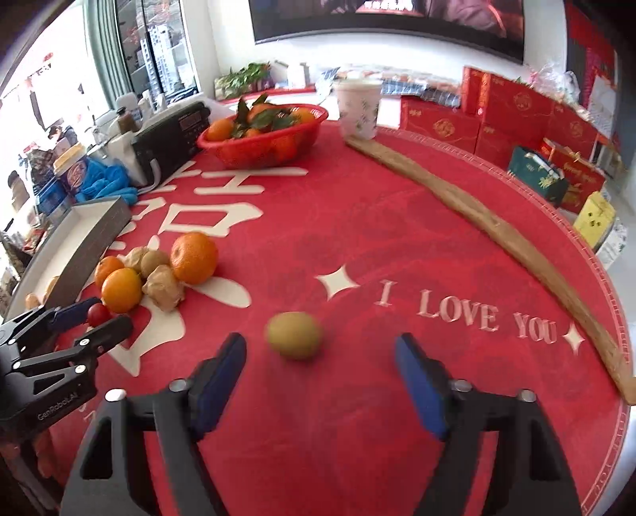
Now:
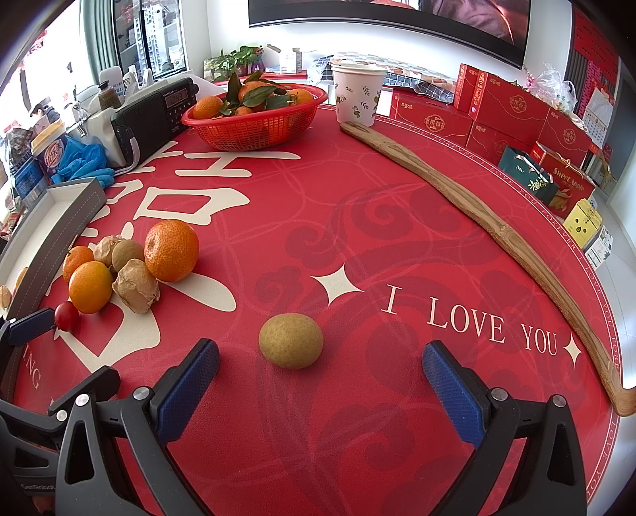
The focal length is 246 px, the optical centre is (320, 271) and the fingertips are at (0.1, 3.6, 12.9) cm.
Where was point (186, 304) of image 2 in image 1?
[207, 303]
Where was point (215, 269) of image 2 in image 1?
[232, 272]
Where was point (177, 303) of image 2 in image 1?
[199, 302]
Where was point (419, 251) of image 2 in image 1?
[414, 249]
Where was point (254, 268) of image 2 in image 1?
[266, 271]
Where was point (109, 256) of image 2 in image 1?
[139, 264]
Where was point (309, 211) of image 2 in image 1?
[315, 220]
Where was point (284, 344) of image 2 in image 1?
[286, 337]
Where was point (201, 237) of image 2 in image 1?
[220, 246]
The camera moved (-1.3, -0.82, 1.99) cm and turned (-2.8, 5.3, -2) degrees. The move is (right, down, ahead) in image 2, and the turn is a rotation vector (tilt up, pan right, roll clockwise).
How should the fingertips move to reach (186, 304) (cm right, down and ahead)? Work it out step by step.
In image 1: (207, 303)
Lens distortion: too large to triangulate
Depth by eye ≈ 12.7 cm
Right of the camera ≈ -7.8 cm
Down from the camera ≈ 1.9 cm
Offset = (right, down, depth) − fingertips = (-7.8, 1.9, 12.7) − (0.1, 3.6, 12.9) = (-7.9, -1.7, -0.2) cm
Would the fingertips close on that exact spot? no
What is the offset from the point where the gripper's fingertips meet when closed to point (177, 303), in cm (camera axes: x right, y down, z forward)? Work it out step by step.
In image 1: (199, 302)
Lens distortion: noticeable, but triangulation still works here
With the camera's turn undone = (199, 302) rotated by (2.8, -5.3, 2) degrees = (169, 286)
Disparity in y = 286 − 303 = -17 px
Pixels from centre = 286 − 271 = 15 px
Depth = (focal length × move down − pixels from centre × move ahead) ÷ disparity = (246 × (-0.82) − 15 × 1.99) ÷ (-17) = (-201.72 − 29.85) ÷ (-17) = -231.57 ÷ (-17) = 13.6 cm
Right of the camera ≈ -9.1 cm
Down from the camera ≈ 2.0 cm
Offset = (right, down, depth) − fingertips = (-9.1, 2.0, 13.6) − (0.1, 3.6, 12.9) = (-9.2, -1.6, 0.7) cm
Would the fingertips close on that exact spot? no
